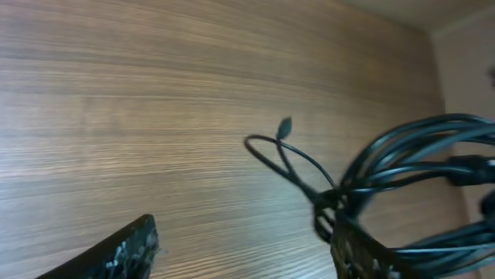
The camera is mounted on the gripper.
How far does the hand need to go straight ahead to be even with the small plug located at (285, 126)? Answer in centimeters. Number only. 35.8
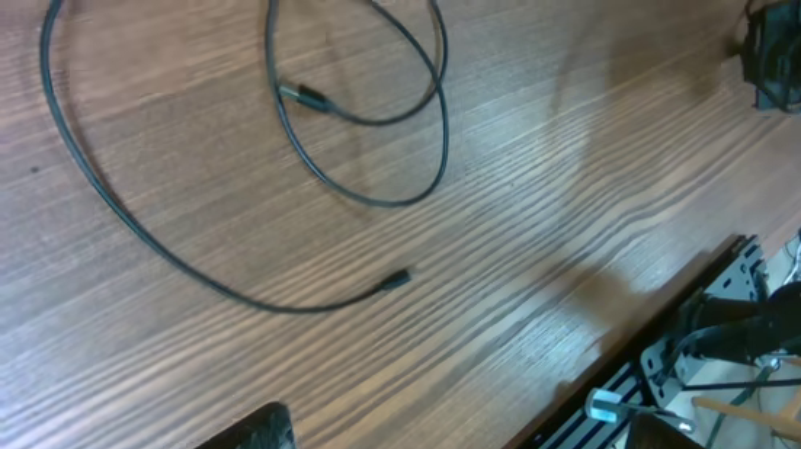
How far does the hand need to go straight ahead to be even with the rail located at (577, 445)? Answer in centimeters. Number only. 23.2
